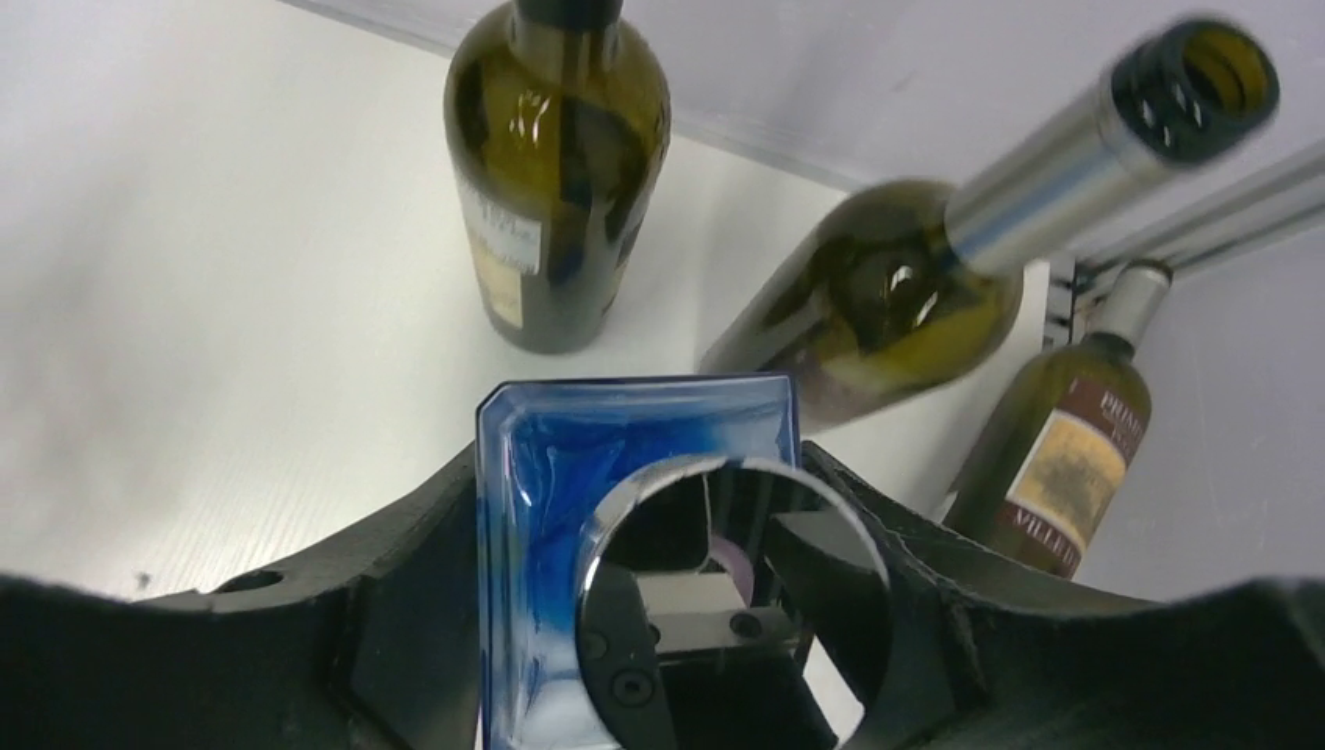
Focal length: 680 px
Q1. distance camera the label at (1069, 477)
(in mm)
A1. roughly 348 mm

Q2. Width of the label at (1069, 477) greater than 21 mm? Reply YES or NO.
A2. YES

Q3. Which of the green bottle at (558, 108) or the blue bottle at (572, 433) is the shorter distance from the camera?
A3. the blue bottle

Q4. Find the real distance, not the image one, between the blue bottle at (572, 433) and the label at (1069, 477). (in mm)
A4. roughly 331 mm

